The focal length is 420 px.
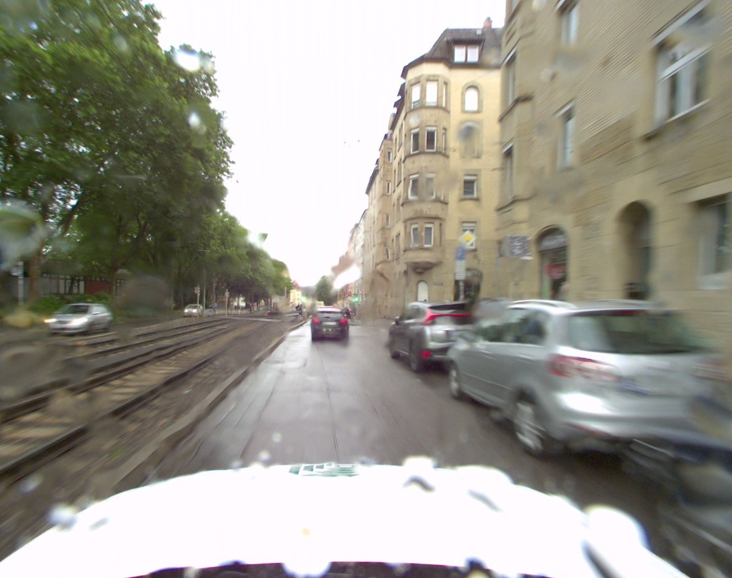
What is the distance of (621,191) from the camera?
10398 millimetres

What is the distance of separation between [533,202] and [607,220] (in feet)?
12.9

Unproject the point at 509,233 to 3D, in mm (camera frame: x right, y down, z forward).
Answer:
(4809, -1880, 15445)

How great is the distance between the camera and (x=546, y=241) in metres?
14.0

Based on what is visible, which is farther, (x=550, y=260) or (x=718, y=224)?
(x=550, y=260)

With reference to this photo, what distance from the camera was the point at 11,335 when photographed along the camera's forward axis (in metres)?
17.4

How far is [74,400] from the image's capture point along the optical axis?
630 cm

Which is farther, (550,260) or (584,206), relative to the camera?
(550,260)

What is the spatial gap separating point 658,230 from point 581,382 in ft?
21.9

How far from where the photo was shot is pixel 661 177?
9.21 meters

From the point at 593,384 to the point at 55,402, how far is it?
7.10 meters

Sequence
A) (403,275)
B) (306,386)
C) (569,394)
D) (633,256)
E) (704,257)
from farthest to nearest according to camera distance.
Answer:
(403,275), (633,256), (704,257), (306,386), (569,394)

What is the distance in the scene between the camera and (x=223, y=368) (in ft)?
31.8

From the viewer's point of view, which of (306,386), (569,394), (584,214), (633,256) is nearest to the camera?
(569,394)

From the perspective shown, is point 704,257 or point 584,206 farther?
point 584,206

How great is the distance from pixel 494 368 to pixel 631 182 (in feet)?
23.1

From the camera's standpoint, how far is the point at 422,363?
9466 millimetres

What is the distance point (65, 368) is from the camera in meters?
8.72

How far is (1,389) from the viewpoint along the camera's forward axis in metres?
6.08

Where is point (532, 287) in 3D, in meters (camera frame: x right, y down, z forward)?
(5.24, -0.03, 14.46)

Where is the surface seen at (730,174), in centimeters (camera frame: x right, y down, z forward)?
(591, -184, 784)

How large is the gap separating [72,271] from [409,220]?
34.5m

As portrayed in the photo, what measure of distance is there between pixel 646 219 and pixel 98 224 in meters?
41.7
